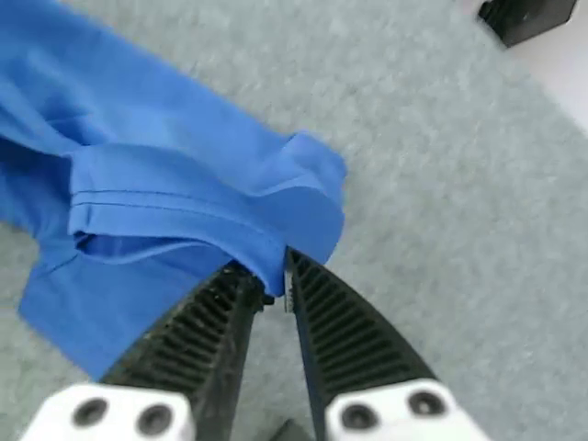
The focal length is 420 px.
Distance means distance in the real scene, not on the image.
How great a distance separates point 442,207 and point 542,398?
23.1 cm

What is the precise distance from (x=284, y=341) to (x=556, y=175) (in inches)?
13.33

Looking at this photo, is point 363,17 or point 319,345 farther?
point 363,17

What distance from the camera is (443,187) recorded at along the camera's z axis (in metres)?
0.39

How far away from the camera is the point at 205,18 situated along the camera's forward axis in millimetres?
316

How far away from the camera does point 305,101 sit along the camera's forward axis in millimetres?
343

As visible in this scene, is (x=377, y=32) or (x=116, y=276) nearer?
(x=116, y=276)

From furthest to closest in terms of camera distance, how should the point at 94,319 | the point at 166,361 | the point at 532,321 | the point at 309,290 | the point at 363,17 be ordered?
the point at 532,321
the point at 363,17
the point at 94,319
the point at 309,290
the point at 166,361

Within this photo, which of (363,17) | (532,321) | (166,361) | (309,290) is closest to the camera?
(166,361)

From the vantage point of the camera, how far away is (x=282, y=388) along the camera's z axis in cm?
33.1

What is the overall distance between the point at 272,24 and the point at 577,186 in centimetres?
36.8

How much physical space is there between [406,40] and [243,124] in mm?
186

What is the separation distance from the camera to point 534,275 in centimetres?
42.9

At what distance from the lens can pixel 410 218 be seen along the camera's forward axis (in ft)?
1.24

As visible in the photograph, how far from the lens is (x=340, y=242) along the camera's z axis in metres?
0.35

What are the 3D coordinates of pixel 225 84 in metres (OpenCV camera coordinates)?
(-0.049, -0.099, 0.320)

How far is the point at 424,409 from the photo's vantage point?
0.251ft

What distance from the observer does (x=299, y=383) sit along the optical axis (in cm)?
33.6

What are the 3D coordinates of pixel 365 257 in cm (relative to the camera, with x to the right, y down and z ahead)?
(6.6, 3.7, 35.8)

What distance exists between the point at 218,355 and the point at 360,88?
1.029 feet

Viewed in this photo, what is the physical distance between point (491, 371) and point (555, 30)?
0.80 m

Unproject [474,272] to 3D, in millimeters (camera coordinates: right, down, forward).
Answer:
(178, 56, 402)

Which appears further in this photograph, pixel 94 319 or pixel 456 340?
pixel 456 340
